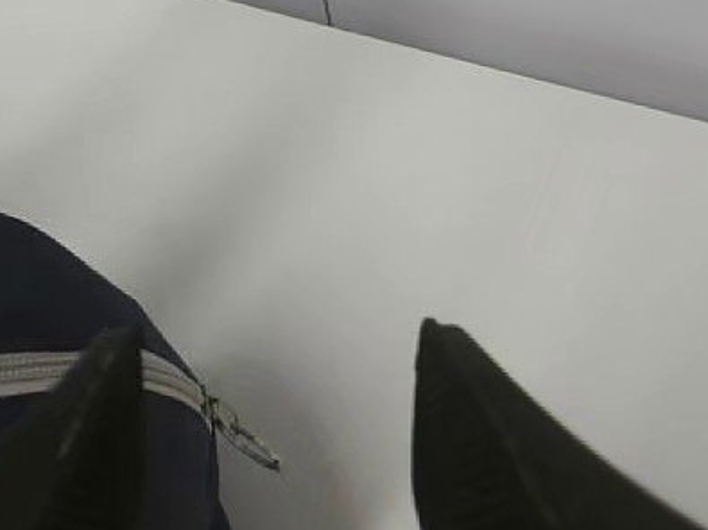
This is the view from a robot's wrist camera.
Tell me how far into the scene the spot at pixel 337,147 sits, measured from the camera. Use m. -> 0.503
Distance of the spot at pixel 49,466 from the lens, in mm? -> 82
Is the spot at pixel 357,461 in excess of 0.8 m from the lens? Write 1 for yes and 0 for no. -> 0
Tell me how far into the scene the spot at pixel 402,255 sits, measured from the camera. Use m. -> 0.452
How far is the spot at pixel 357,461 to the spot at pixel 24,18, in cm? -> 43.6
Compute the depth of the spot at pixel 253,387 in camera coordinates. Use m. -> 0.422
